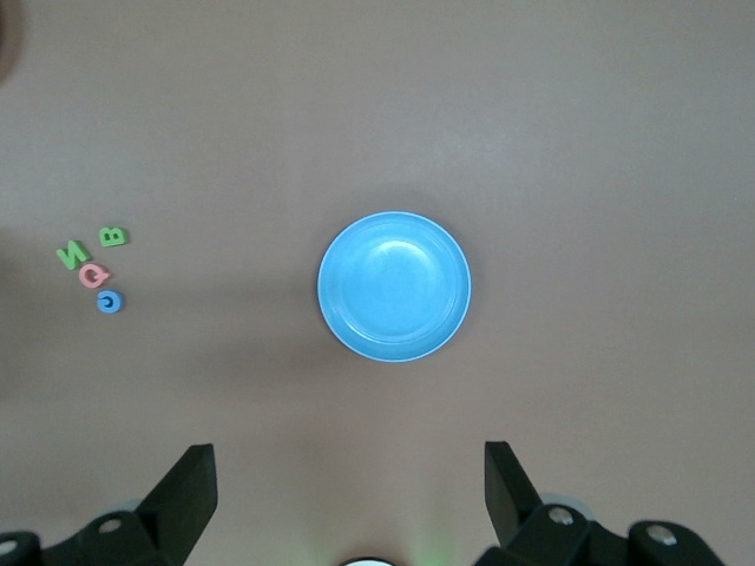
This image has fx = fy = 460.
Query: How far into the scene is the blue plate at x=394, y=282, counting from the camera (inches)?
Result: I'd say 23.9 in.
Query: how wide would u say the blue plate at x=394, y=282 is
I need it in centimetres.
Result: Approximately 19.5 cm.
